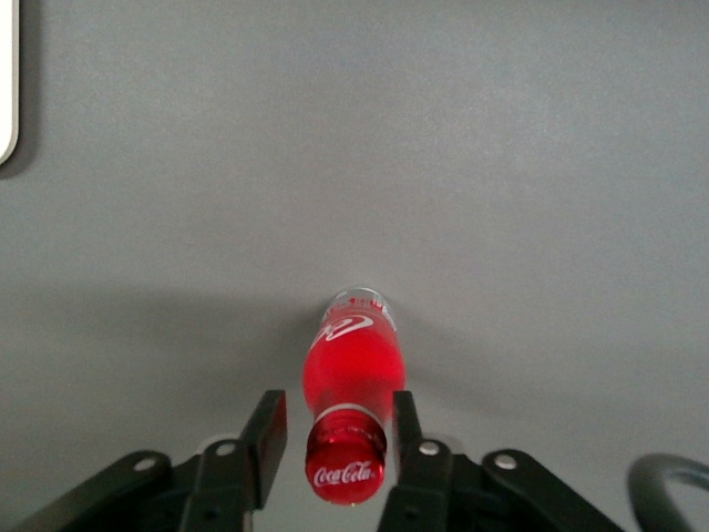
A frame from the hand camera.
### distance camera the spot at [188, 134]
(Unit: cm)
30.3

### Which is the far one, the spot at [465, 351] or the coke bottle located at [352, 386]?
spot at [465, 351]

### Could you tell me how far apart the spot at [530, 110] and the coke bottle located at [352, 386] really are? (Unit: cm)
23.6

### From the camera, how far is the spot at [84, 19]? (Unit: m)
0.293

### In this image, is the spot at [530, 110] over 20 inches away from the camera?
no

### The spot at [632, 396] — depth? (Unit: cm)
32.7

